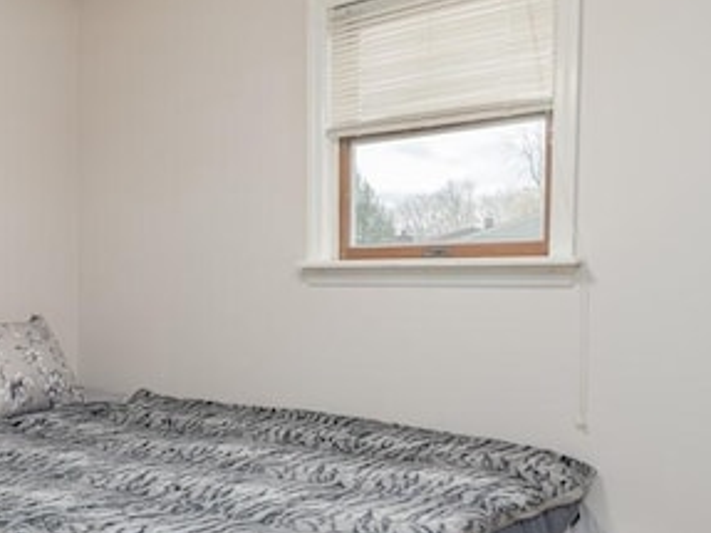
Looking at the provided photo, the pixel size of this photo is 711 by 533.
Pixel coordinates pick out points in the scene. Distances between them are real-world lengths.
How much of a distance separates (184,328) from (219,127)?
801 mm

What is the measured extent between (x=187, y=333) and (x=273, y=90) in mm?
996

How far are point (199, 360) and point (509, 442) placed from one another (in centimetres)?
121

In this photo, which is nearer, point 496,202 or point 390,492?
point 390,492

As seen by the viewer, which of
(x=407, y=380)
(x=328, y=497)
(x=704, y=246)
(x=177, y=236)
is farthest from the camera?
(x=177, y=236)

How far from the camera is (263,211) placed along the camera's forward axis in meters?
2.77

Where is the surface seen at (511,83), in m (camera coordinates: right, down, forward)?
(0.42, -0.53, 2.36)

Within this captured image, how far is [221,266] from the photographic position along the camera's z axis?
2.88 meters

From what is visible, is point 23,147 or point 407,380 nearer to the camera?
point 407,380

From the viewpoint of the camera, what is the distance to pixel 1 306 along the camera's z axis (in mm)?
2939

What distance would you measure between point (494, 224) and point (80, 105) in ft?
6.39

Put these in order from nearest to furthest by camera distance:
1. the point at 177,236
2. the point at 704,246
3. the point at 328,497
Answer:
the point at 328,497, the point at 704,246, the point at 177,236

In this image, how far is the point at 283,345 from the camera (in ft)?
8.95

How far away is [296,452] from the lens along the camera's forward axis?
2064mm

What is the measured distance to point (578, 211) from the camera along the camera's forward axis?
89.1 inches

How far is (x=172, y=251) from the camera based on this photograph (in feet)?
9.86

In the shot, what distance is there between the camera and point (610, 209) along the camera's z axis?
7.30 feet

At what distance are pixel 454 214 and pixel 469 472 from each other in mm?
861

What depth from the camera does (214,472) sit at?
6.01 ft

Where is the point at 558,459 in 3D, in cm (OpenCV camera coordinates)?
(50, 50, 214)

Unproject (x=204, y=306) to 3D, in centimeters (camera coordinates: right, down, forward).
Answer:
(-59, 15, 292)

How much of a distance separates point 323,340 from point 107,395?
3.44 ft

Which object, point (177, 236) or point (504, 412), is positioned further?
point (177, 236)
